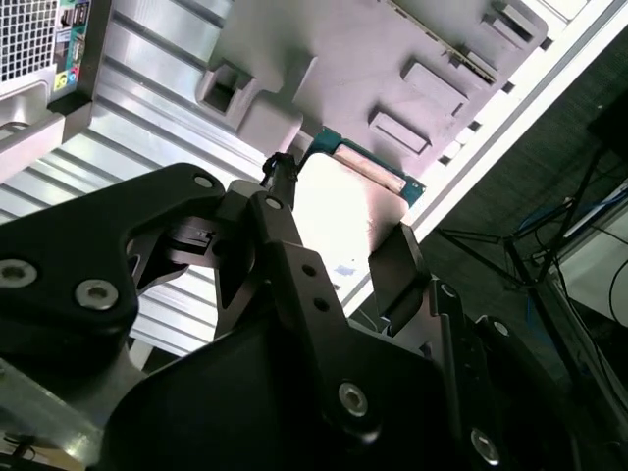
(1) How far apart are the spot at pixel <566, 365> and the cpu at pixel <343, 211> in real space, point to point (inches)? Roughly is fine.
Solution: 39 in
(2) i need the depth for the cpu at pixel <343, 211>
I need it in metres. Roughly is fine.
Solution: 0.15 m
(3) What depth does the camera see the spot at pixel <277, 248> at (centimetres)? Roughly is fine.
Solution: 9 cm
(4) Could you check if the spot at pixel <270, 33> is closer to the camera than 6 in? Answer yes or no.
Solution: no
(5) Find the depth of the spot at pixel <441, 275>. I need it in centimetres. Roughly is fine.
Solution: 151 cm
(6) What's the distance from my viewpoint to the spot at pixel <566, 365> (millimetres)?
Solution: 892 mm
